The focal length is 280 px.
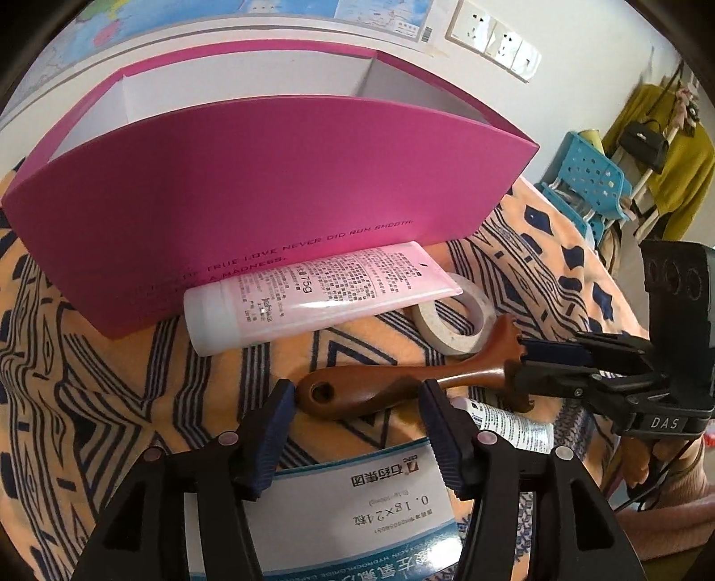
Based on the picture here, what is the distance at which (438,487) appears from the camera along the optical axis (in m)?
0.097

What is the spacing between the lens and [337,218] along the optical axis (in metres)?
0.128

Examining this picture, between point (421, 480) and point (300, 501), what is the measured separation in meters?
0.050

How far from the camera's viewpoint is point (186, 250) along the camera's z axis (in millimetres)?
95

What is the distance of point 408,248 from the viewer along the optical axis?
0.172 meters

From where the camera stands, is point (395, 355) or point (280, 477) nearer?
point (280, 477)

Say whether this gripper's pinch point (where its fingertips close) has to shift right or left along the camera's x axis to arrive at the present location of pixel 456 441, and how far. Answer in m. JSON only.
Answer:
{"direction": "right", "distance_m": 0.030}

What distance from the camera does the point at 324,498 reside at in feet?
0.283

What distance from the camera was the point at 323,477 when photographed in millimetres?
91

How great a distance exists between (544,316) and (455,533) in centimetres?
18.7

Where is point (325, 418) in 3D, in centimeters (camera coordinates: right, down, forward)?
(-1.5, 4.6, 11.6)

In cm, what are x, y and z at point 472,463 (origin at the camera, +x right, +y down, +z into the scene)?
(3.3, 4.3, 6.6)

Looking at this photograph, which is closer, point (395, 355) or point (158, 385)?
point (158, 385)

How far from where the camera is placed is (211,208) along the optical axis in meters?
0.085

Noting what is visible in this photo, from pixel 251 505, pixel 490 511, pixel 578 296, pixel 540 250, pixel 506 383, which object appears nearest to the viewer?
pixel 490 511

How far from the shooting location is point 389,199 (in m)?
0.134

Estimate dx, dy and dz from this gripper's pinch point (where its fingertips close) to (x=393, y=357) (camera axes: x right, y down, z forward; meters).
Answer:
(0.019, -0.012, 0.016)

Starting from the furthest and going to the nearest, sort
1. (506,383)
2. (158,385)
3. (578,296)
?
(578,296) > (506,383) > (158,385)

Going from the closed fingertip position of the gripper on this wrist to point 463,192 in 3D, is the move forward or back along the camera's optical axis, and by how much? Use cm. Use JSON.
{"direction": "forward", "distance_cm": 2.7}

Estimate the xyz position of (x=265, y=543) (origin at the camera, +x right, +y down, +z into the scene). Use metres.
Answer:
(-0.034, 0.084, 0.071)

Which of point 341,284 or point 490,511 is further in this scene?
point 341,284

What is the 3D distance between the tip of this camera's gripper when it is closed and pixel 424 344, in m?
0.049

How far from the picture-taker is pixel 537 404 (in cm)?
15.1

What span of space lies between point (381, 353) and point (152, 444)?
0.128 meters

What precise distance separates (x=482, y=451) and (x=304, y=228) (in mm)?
116

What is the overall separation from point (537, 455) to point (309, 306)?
107mm

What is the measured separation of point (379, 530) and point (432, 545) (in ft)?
0.084
